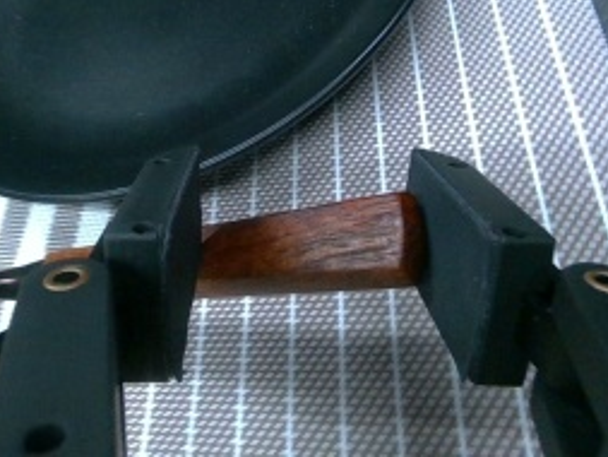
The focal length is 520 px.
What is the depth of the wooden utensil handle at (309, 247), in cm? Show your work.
Actual size ≈ 1.4 cm
Opposite edges: (307, 211), (313, 290)
Size in the image = √((313 - 307)² + (290 - 211)²) = 79 px
Depth = focal length · actual size / size in the image = 520 · 1.4 / 79 = 9.2 cm
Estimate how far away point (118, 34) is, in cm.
20.5
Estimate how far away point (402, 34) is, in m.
0.169
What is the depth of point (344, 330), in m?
0.131
